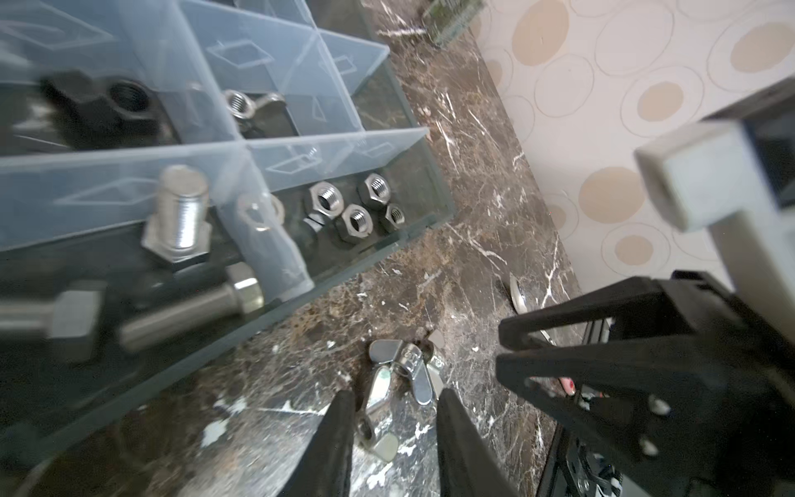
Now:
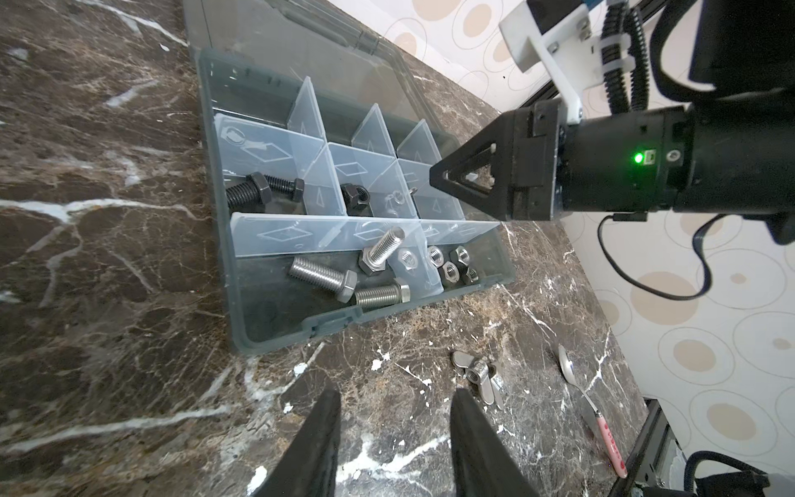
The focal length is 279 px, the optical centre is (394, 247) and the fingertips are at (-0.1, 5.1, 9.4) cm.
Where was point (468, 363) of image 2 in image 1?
[394, 353]
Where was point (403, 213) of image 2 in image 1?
[219, 132]
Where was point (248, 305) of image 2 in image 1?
out of view
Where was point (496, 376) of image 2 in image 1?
[434, 356]
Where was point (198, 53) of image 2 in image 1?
out of view
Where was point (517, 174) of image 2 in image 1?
out of view
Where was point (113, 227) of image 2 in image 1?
out of view
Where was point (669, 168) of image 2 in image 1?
out of view
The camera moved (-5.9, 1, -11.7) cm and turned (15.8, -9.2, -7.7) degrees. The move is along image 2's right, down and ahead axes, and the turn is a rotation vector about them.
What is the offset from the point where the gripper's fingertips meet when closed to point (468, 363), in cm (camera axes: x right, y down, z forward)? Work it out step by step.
Same point in image 1: (394, 353)
Lens distortion: small
With the camera's turn undone = (394, 353) rotated by (-15.8, 9.2, 7.7) degrees = (420, 458)
Shift in y = 458 - 363 = 95 px
Pixels from centre = 458 - 247 = 211 px
Depth = (focal length * move down - pixels from centre * move ahead) / shift = (279 * 1 - 211 * (-11.7)) / 95 = (279 - (-2468.7)) / 95 = 2747.7 / 95 = 28.9 cm
Right of the camera ~ 7.7 cm
Down from the camera ~ 11.2 cm
From the fingertips = (right, down, depth) - fingertips = (7.7, 11.2, 28.9) - (-0.1, 5.1, 9.4) = (7.8, 6.1, 19.5) cm
Between the fingers? no
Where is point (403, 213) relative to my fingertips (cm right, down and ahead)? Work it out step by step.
Same point in image 1: (219, 132)
Lens distortion: small
With the camera's turn undone = (219, 132) rotated by (-15.8, 9.2, 7.7) degrees = (296, 204)
Shift in x = 296 - 403 = -107 px
Pixels from centre = 296 - 394 = -98 px
Depth = (focal length * move right - pixels from centre * move ahead) / shift = (279 * (-5.9) - (-98) * (-11.7)) / (-107) = (-1646.1 - 1146.6) / (-107) = -2792.7 / (-107) = 26.1 cm
Right of the camera ~ 0.8 cm
Down from the camera ~ -3.0 cm
From the fingertips = (right, down, depth) - fingertips = (0.8, -3.0, 26.1) - (-0.1, 5.1, 9.4) = (0.9, -8.1, 16.7) cm
Between the fingers? no
